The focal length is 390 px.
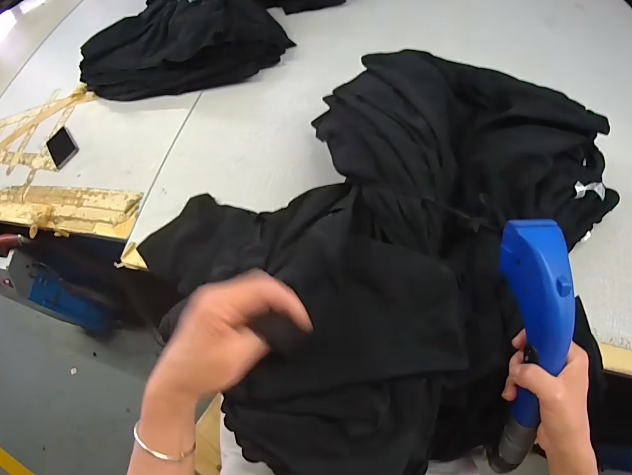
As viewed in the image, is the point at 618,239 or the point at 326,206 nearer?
the point at 326,206

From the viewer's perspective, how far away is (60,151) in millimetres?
859

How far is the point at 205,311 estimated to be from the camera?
0.276 meters

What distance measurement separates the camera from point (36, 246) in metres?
0.999

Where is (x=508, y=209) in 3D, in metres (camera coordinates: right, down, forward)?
(0.223, -0.040, 0.412)

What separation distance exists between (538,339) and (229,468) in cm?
44.9

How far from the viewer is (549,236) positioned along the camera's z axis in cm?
30.1

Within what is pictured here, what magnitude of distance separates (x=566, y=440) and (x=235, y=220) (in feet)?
1.763

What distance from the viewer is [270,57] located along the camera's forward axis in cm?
81.2

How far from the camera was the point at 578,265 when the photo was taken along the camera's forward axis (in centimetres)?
51.7

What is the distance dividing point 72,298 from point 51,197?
0.582 meters

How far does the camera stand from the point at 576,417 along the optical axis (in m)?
0.251

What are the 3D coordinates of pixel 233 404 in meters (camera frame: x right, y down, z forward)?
(-0.102, 0.203, 0.436)

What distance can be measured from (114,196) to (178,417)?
603 mm

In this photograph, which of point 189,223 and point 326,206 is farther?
point 189,223

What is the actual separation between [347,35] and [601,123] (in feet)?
2.036

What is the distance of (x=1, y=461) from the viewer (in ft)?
4.376

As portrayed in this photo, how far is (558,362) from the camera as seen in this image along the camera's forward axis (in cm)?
27.9

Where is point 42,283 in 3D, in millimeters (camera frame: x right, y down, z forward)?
(-925, 116, 1072)

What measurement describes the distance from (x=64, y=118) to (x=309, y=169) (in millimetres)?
810
